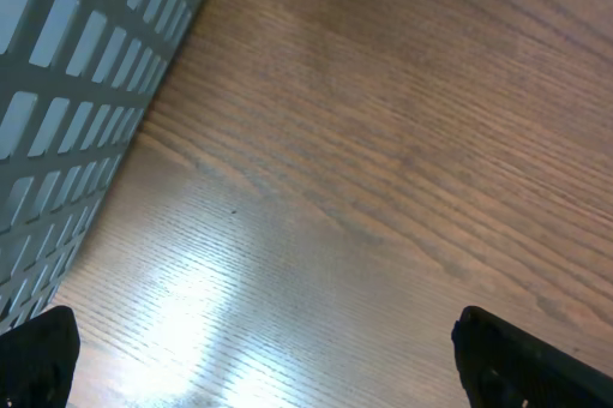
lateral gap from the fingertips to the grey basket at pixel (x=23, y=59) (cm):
left 7.6
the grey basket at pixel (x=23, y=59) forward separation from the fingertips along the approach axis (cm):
5.9
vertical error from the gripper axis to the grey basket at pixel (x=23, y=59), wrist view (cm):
up 5.6
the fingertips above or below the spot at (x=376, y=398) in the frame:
above
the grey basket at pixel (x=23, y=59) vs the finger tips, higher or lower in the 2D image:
higher
